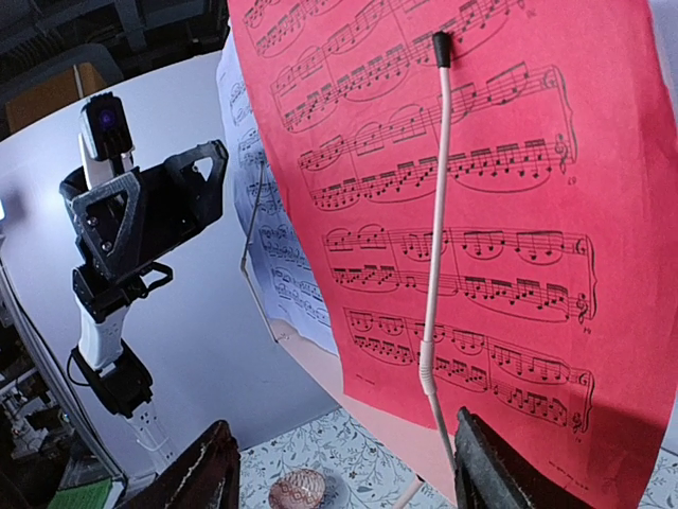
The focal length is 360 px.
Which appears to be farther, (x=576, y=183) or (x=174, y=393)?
(x=174, y=393)

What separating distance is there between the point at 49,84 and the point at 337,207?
2.808m

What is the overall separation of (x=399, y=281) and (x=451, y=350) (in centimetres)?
4.0

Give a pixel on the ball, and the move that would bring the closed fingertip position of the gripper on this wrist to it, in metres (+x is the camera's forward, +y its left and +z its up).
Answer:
(299, 491), offset (0.521, 0.084, -0.427)

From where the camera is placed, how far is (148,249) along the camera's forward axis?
0.238 metres

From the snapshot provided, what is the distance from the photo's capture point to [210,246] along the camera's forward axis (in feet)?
2.588

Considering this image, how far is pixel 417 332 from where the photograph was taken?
16.8 cm

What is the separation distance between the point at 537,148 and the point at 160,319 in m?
0.850

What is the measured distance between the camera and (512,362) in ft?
0.400

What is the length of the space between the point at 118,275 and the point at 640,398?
0.911ft

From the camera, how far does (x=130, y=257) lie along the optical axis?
210 mm

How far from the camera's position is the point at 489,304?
12.5 cm

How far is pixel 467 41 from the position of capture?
0.310 feet

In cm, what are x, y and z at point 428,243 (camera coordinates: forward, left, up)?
(14.4, -3.6, 0.4)

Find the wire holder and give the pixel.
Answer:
(434, 266)

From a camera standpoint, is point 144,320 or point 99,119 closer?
point 99,119

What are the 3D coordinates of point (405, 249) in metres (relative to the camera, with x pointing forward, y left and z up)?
(0.157, -0.028, 0.001)

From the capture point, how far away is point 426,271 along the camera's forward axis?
0.150 metres

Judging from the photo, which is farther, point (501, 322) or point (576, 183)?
point (501, 322)
